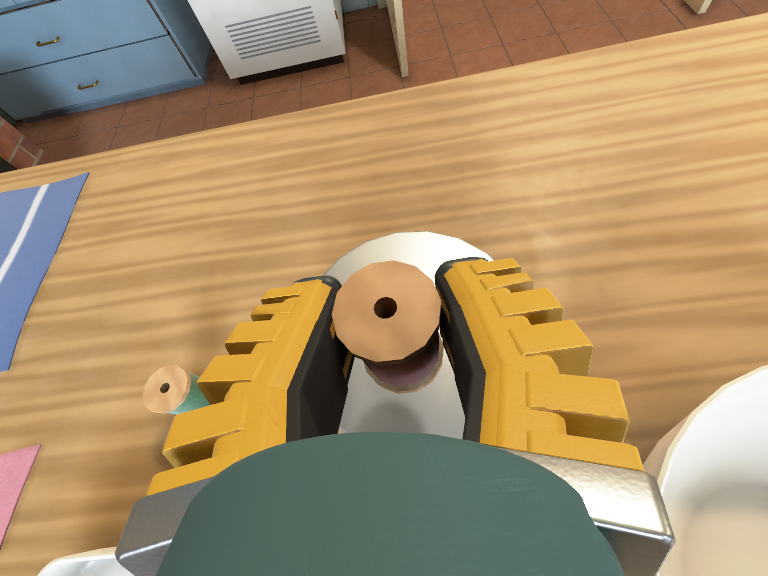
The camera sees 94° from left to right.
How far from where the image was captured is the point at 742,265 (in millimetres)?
264

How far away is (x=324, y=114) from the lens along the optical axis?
416 millimetres

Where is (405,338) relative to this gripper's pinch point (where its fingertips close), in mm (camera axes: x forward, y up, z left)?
(-19, -1, -3)

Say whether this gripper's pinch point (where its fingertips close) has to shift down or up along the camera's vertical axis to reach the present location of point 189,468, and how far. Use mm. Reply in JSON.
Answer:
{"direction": "down", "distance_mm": 20}

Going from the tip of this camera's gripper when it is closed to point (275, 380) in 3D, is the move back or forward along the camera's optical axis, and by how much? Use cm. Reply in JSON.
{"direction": "back", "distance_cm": 3.6}

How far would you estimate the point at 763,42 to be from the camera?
363mm

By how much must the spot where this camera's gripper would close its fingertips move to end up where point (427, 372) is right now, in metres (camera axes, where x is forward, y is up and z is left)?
(0.009, -0.017, -0.012)

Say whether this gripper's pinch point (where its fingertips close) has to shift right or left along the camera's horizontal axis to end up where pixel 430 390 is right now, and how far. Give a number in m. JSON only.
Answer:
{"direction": "right", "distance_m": 0.019}

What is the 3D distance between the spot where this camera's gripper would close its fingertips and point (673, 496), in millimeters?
198

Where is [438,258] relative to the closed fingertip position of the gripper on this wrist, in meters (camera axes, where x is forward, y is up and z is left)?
(0.084, 0.029, -0.027)

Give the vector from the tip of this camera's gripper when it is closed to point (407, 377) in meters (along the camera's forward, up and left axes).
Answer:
(0.002, -0.018, -0.005)

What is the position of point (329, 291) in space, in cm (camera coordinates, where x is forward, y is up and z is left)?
(11.4, -0.1, 1.7)

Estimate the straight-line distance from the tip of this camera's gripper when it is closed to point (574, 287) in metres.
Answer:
0.214

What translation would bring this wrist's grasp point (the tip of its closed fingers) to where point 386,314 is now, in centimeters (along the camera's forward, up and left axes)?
(-0.2, 0.4, 0.2)

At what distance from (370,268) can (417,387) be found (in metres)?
0.050

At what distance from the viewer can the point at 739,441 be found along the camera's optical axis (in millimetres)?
196

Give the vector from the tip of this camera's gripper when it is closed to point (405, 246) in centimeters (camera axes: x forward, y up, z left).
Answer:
(9.1, 3.6, -0.9)

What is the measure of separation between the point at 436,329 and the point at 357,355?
2.3 cm

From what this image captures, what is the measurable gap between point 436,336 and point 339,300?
34mm

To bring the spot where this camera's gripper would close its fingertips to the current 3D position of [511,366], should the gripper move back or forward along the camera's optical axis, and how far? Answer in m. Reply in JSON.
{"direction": "back", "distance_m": 0.045}
